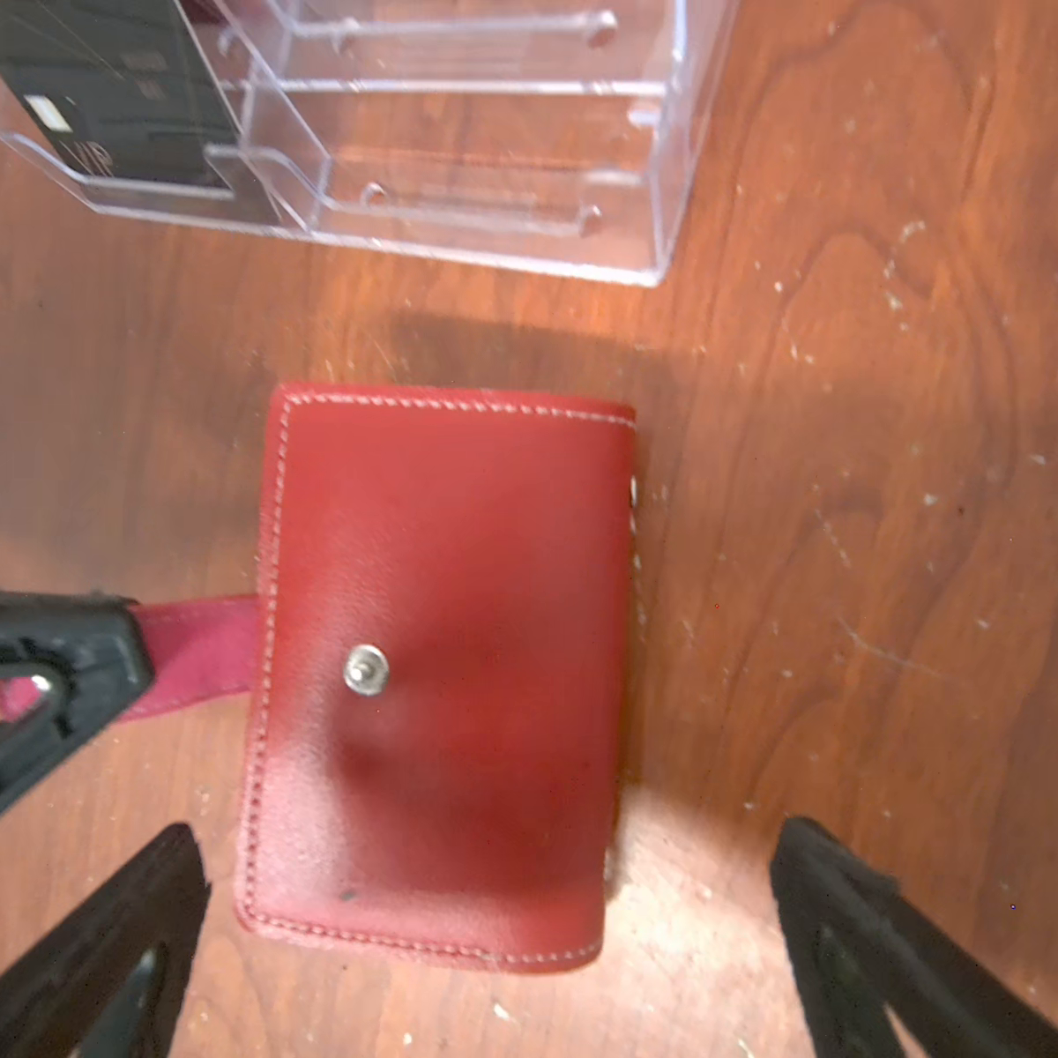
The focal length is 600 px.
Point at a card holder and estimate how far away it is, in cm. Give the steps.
Pixel: (445, 642)
Edges: (258, 665), (625, 690)
Size in the image = sqrt((625 - 258)**2 + (690 - 665)**2) = 368 px
Actual size ~ 7.3 cm
Distance from the camera = focal length * actual size / size in the image = 600 * 7.3 / 368 = 11.9 cm
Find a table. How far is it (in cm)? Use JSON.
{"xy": [959, 549], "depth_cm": 11.1}
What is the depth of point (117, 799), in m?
0.190
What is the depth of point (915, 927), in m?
0.070
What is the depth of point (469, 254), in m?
0.151
